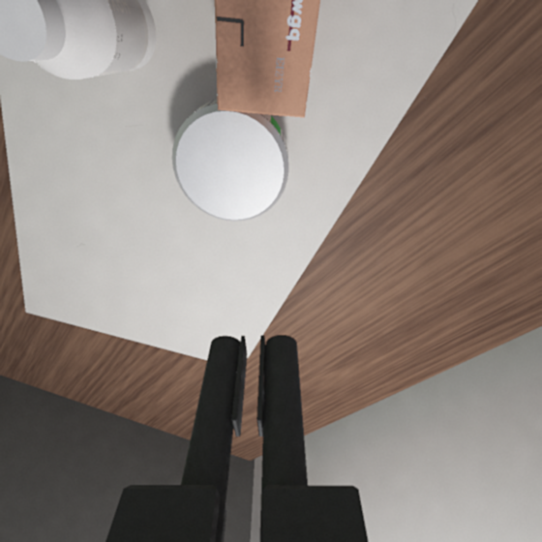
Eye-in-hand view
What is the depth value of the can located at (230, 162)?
20.6 cm
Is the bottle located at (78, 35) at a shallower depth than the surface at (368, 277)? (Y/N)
Y
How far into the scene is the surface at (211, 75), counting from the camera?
20.4 cm
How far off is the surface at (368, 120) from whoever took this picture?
22.0 cm
